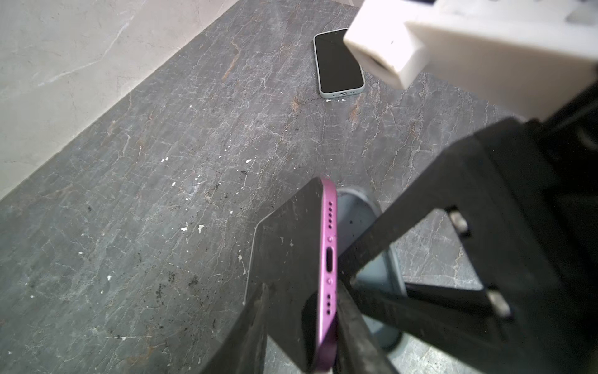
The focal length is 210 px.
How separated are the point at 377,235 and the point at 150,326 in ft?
0.984

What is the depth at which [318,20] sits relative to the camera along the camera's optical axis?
44.5cm

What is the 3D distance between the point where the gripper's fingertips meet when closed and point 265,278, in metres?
0.036

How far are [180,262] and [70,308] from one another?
15.2cm

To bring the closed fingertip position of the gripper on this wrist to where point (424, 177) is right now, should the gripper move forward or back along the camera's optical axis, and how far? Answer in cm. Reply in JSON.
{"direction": "back", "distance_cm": 2.6}

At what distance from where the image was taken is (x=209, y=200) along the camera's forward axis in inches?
12.03

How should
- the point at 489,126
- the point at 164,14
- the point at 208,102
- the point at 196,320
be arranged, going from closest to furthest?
the point at 489,126
the point at 196,320
the point at 208,102
the point at 164,14

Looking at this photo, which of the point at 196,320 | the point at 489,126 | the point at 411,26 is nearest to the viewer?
the point at 489,126

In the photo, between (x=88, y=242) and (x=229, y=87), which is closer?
(x=88, y=242)

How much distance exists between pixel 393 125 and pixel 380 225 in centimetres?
26.7

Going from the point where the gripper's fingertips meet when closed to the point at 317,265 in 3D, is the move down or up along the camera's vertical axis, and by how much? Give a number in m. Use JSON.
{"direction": "up", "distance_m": 0.019}

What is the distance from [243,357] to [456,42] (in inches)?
4.43

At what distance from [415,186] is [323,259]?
4.1 cm

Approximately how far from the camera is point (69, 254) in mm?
304

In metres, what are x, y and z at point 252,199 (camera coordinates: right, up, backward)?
(-0.066, -0.029, -0.295)

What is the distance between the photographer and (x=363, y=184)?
27.9 cm

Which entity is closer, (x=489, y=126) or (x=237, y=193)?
(x=489, y=126)

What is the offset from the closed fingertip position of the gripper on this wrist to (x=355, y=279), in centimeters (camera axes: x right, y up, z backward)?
(2.7, 0.7, -0.1)

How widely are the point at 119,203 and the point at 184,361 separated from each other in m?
0.239

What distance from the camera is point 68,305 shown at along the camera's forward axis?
27.3 centimetres

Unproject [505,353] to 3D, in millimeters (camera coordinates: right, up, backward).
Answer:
(55, -44, -56)

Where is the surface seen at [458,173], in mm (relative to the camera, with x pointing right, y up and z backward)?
(46, 1, -60)

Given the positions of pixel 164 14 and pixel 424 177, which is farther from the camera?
pixel 164 14

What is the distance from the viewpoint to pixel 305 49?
0.411 metres

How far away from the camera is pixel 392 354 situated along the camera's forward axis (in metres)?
0.092

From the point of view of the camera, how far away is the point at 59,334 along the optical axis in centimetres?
25.9

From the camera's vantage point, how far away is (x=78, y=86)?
0.403 metres
